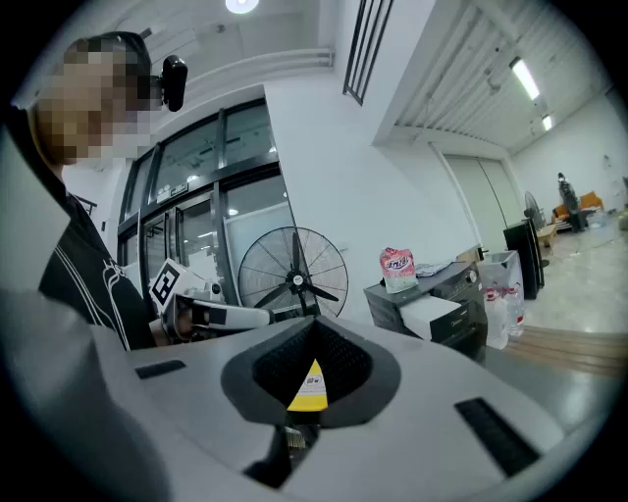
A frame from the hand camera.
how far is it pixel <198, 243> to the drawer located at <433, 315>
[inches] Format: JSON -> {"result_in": 91.7}
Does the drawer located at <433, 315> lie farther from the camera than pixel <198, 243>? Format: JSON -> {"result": false}
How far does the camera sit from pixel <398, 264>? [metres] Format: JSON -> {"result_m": 0.772}
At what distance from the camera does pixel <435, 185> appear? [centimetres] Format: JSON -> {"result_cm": 156.7}
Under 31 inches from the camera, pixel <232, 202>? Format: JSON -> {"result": false}
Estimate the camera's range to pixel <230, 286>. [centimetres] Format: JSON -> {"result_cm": 146.2}
